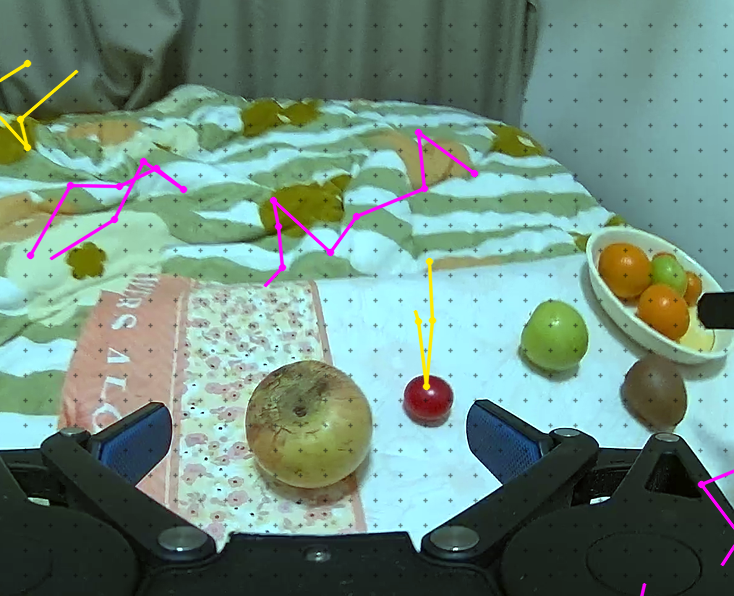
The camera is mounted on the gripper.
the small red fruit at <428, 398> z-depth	0.30 m.
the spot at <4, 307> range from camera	0.55 m.
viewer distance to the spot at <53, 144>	0.78 m.
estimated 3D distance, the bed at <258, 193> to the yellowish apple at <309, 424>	0.68 m.
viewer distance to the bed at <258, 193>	0.83 m.
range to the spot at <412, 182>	0.92 m.
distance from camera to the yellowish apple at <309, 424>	0.23 m.
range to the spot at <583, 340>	0.34 m.
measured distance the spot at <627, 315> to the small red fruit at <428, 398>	0.21 m.
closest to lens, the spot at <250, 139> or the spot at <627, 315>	The spot at <627, 315>.
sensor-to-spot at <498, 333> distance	0.38 m.
